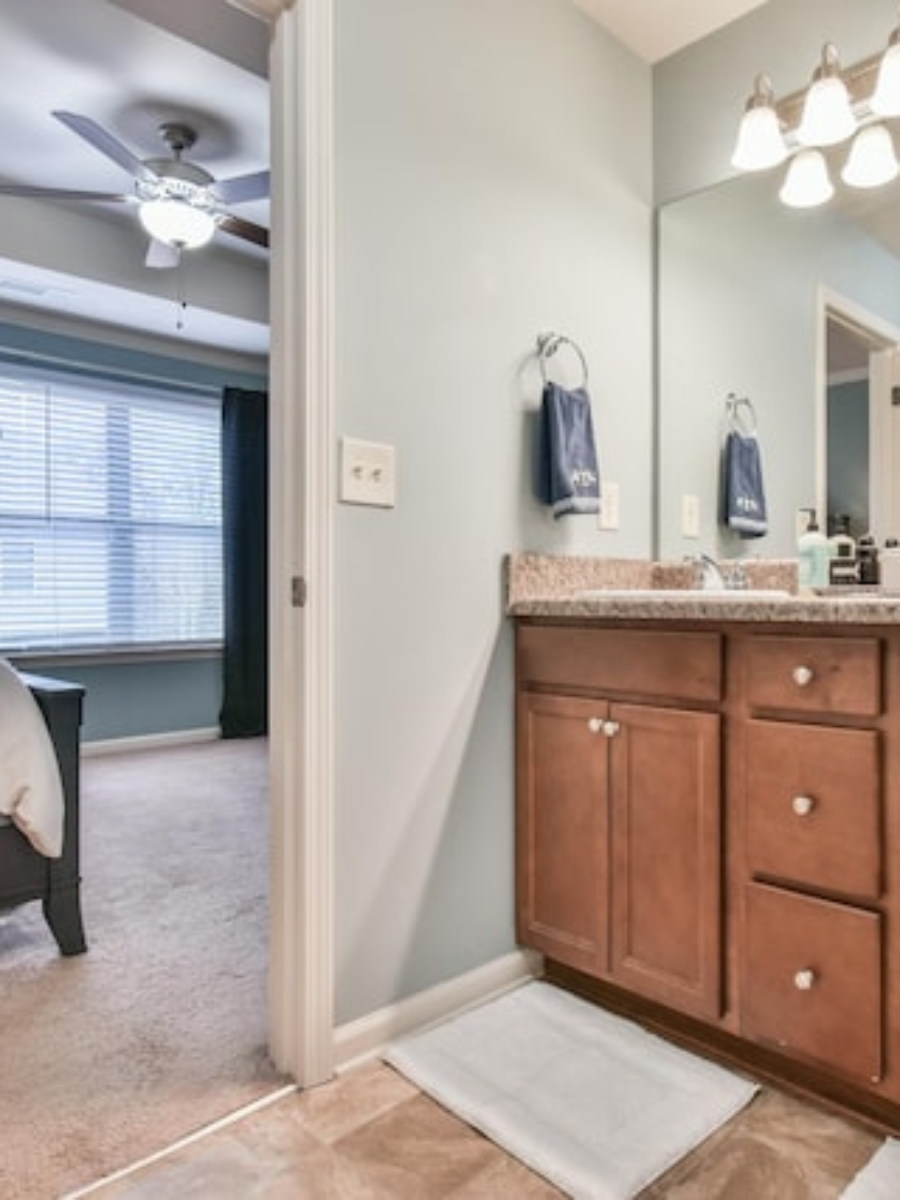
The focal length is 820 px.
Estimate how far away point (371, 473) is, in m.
1.550
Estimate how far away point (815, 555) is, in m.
1.924
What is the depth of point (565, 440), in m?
1.854
